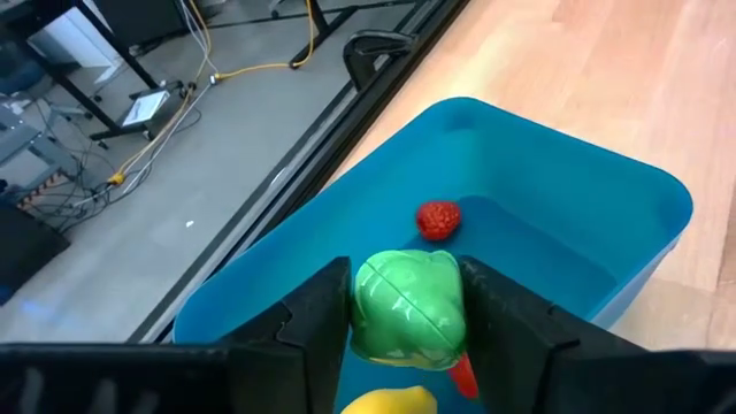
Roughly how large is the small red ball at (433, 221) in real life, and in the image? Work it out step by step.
Actual size ≈ 2.4 cm
Edges: (416, 221), (459, 221)
Apparent size = 459 - 416 = 43 px
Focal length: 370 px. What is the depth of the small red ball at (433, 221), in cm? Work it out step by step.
Depth = focal length × actual size / apparent size = 370 × 2.4 / 43 = 20.7 cm
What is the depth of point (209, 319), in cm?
17.9
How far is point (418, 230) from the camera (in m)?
0.23
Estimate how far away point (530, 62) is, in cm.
30.1
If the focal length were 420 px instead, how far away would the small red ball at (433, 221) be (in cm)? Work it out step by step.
Depth = focal length × actual size / apparent size = 420 × 2.4 / 43 = 23.4 cm
